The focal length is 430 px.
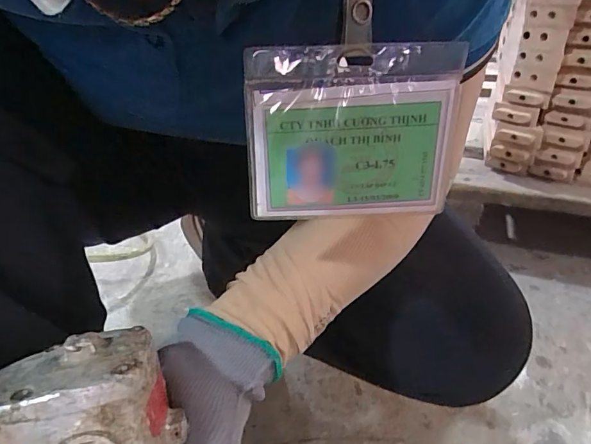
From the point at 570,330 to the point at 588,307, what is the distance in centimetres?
7.9

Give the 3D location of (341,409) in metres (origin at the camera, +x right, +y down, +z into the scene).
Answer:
(0.052, 0.211, 0.481)

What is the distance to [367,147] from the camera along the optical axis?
20.9cm

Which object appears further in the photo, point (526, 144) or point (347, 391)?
point (526, 144)

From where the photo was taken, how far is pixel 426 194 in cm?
22.2

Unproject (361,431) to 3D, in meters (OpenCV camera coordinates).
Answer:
(0.071, 0.226, 0.462)

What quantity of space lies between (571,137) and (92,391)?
76.7 cm

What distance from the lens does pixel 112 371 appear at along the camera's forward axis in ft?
0.56

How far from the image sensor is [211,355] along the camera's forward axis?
0.747ft

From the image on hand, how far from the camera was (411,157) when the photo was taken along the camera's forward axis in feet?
0.70

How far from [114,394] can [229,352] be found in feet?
0.24

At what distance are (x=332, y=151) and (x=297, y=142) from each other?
1.8 cm

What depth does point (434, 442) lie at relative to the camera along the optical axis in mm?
447

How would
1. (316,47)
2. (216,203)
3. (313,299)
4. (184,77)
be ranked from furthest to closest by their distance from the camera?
(216,203) → (313,299) → (184,77) → (316,47)

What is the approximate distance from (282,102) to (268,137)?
1.8 cm

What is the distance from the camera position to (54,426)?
0.16m

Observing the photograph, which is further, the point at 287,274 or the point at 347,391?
the point at 347,391

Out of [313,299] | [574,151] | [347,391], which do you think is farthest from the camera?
[574,151]

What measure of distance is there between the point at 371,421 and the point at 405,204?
337mm

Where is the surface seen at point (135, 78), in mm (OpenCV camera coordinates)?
(-85, -76, 228)

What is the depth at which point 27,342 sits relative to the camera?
21.5cm

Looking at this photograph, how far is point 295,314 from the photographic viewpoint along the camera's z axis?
0.25m
